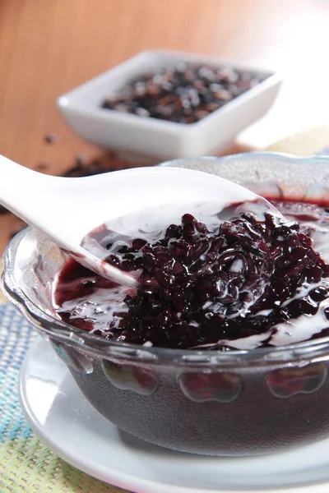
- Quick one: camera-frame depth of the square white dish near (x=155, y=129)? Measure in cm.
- The depth is 53.9 cm.
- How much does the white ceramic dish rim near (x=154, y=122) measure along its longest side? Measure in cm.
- 11.3 cm.
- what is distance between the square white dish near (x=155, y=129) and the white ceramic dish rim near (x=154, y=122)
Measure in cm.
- About 0.5 cm apart.
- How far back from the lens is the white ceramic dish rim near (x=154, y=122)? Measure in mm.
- Estimated at 542 mm.
